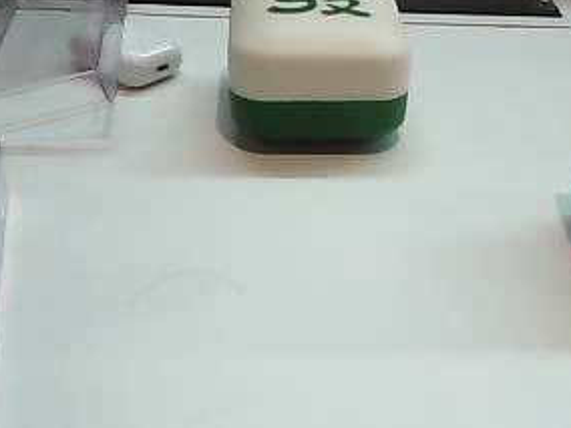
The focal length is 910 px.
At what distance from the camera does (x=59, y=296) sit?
13.94 inches

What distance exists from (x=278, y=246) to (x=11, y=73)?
0.713 ft

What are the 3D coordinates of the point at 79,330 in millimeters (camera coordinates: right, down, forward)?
(-74, 42, 337)

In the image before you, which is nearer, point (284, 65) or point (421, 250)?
point (421, 250)

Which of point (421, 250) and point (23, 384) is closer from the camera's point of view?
point (23, 384)

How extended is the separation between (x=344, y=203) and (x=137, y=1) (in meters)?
0.287

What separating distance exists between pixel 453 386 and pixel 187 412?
0.297 ft

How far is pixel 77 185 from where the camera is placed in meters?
0.422

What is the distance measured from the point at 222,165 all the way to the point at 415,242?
106 mm

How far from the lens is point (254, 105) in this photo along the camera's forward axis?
0.433m

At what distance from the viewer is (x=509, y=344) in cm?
32.9

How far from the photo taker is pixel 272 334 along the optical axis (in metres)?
0.334

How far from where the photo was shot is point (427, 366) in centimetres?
31.8

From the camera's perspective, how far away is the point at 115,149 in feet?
1.477

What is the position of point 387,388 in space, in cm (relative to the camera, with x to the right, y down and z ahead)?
(3.5, 6.0, 31.0)

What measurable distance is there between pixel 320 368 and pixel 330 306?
3.5cm

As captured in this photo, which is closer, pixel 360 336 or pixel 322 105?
pixel 360 336

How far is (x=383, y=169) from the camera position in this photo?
437mm

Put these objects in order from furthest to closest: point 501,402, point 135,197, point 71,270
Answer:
point 135,197 > point 71,270 > point 501,402

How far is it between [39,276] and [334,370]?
12.6cm

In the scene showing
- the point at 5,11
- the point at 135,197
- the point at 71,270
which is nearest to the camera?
the point at 71,270

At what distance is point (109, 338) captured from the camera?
0.333 meters

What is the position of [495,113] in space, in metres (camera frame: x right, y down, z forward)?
(0.114, -0.055, 0.490)
